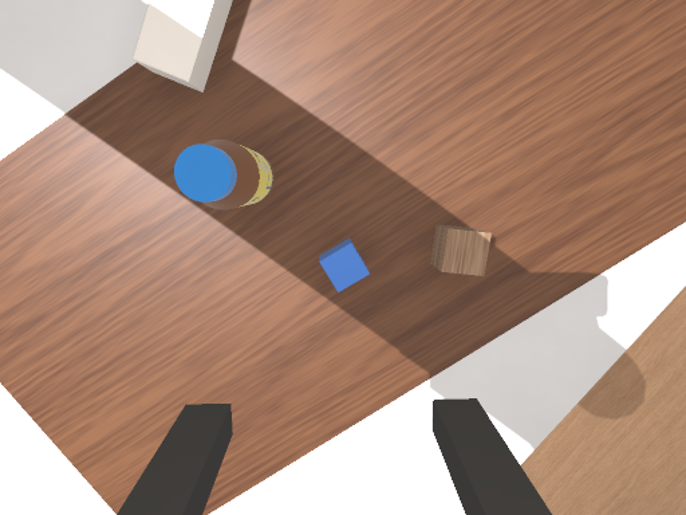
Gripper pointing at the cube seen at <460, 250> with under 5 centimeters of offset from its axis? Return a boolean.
False
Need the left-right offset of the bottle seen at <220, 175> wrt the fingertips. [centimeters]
Left by 5.8 centimeters
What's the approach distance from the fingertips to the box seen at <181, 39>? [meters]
0.198 meters
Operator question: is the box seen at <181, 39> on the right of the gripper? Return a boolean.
False
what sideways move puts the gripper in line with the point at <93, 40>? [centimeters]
Left by 18.5 centimeters
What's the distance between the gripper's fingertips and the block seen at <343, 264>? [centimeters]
20.0 centimeters
